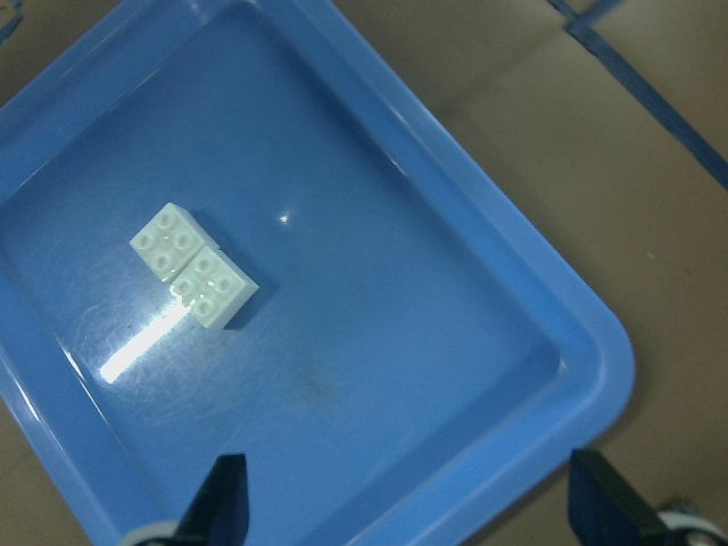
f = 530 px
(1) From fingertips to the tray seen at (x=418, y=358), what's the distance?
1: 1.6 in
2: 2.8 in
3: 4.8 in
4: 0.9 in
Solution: 3
